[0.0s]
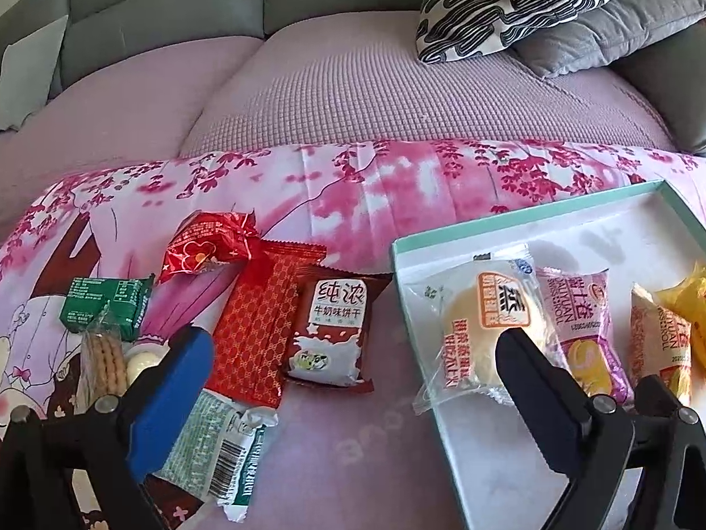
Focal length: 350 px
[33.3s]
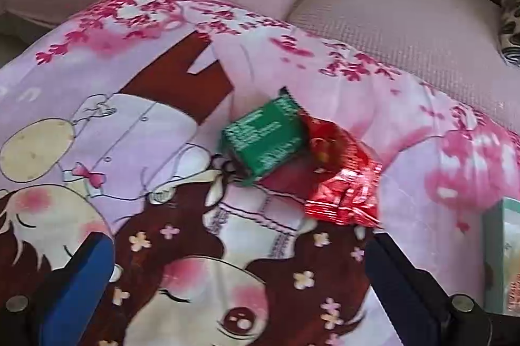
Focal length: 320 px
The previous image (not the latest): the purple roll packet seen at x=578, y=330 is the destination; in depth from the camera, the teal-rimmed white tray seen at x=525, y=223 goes closer
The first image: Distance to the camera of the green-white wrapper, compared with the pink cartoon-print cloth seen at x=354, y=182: closer.
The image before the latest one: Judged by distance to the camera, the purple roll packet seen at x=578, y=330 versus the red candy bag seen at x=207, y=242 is closer.
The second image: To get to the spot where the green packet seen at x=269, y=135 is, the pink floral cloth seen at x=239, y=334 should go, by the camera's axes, 2 cm right, 12 cm up and 5 cm forward.
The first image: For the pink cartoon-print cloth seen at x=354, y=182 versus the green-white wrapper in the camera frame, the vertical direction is up.
